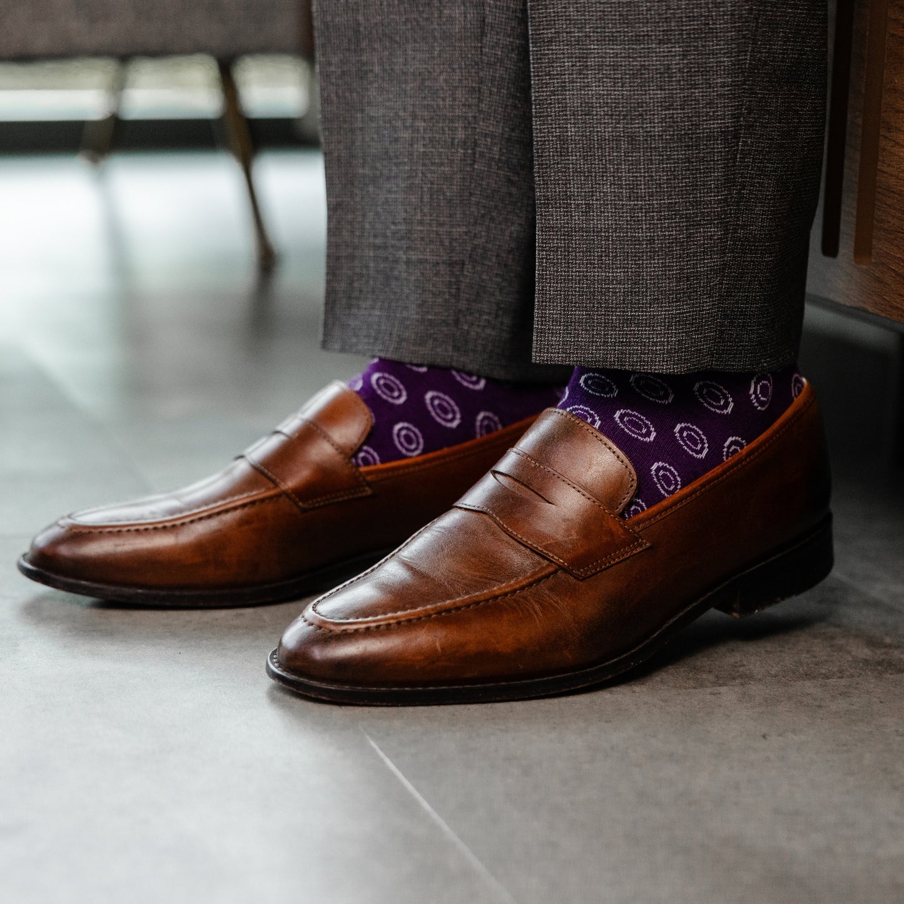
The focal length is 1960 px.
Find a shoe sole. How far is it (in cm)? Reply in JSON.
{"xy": [727, 600], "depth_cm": 88.8}
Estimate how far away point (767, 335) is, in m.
0.873
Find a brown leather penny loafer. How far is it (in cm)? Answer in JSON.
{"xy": [566, 570], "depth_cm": 83.9}
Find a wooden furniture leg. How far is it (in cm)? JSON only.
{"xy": [244, 157], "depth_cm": 212.7}
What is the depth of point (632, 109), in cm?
83.1
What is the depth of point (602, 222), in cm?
85.0
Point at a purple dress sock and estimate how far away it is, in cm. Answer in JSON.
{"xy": [678, 418], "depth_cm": 87.8}
